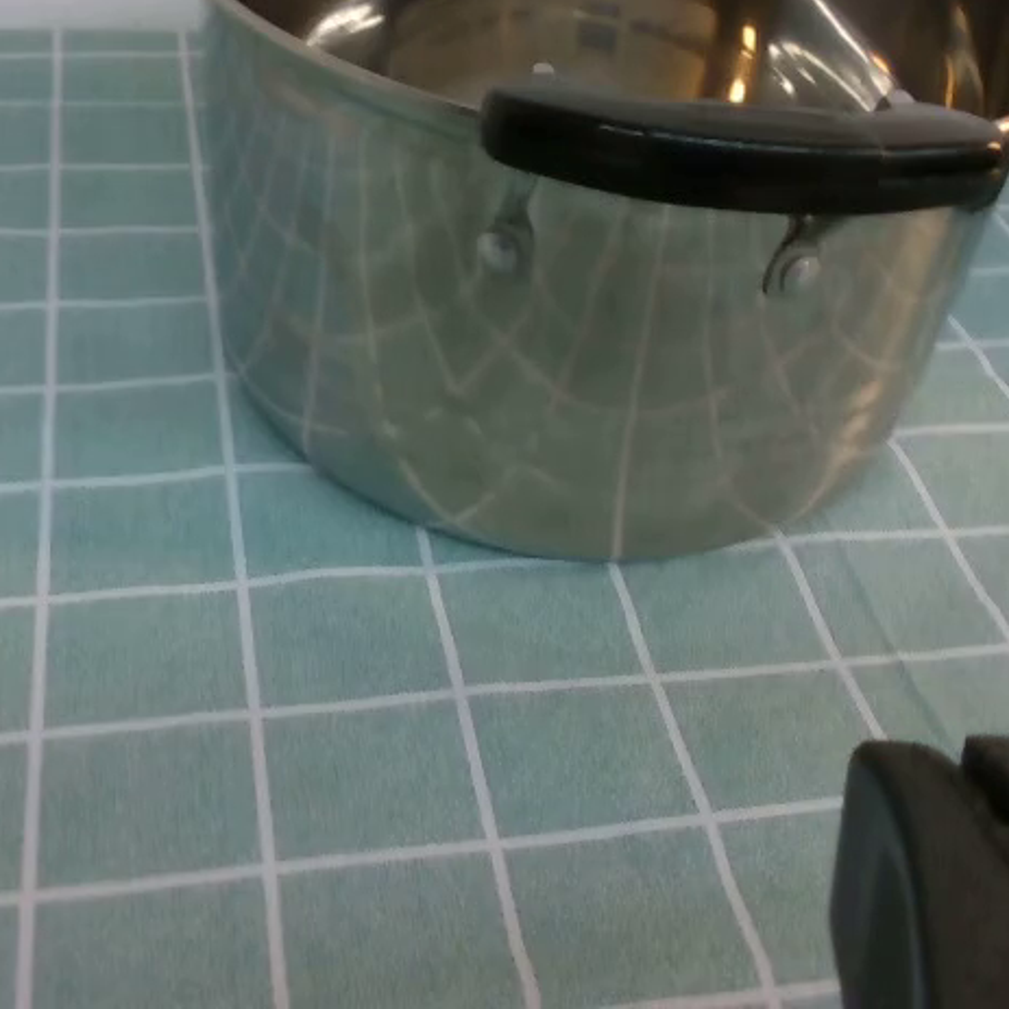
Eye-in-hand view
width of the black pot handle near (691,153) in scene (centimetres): 1.3
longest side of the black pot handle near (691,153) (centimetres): 6.8
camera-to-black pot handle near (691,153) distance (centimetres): 16.0
